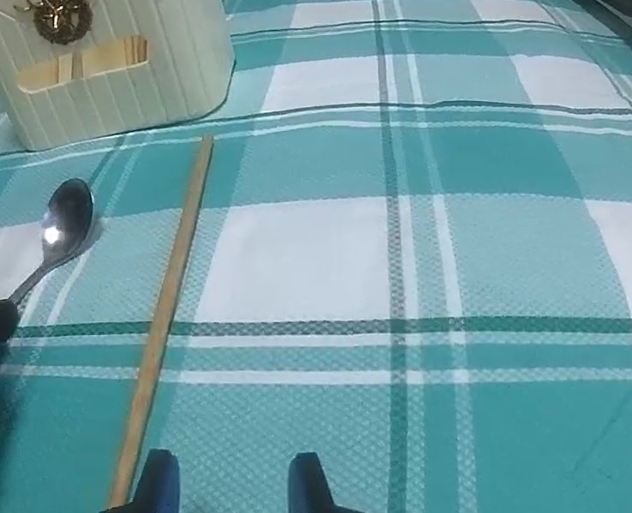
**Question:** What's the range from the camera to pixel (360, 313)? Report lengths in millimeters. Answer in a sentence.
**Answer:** Pixel (360, 313) is at a depth of 199 millimeters.

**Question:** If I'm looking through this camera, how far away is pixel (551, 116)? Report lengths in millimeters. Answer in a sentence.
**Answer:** The distance from the camera to pixel (551, 116) is 298 millimeters.

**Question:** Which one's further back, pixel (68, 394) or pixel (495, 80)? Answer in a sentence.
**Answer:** In this photo, of pixel (68, 394) and pixel (495, 80), the more distant one is pixel (495, 80).

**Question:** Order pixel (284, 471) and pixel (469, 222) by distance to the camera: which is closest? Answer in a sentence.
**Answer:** Measured from the camera, the closer of pixel (284, 471) and pixel (469, 222) is pixel (284, 471).

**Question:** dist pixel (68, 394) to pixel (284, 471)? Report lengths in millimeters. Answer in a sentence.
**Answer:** From pixel (68, 394) to pixel (284, 471) it is 91 millimeters.

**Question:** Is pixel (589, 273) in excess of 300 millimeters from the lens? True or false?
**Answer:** false

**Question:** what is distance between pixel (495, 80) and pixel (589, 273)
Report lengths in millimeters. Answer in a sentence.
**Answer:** The direct distance between pixel (495, 80) and pixel (589, 273) works out to 185 millimeters.

